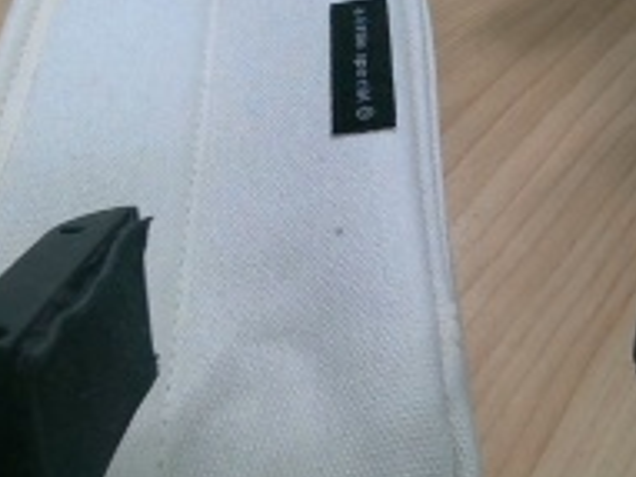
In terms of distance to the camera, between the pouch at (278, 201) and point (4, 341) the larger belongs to the pouch at (278, 201).
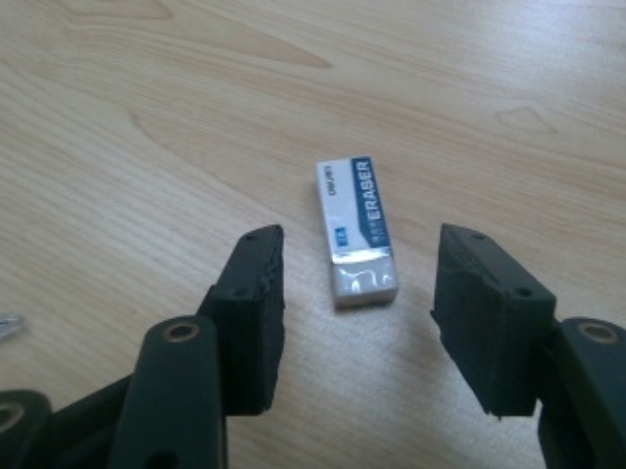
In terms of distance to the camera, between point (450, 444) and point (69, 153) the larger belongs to point (69, 153).
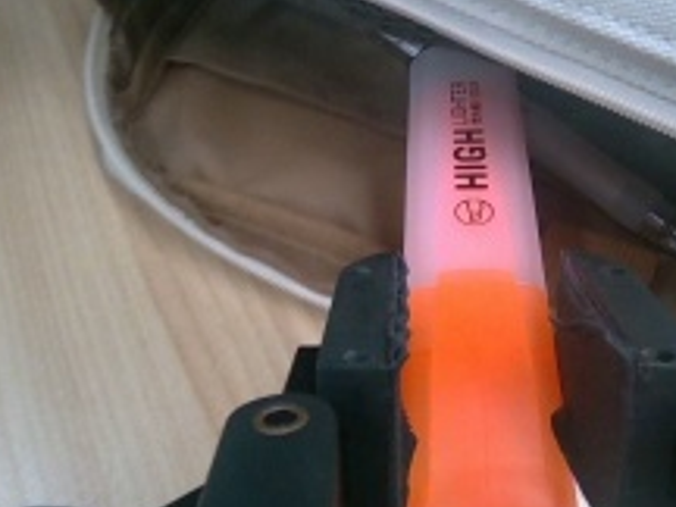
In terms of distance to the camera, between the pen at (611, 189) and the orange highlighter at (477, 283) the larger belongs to the pen.
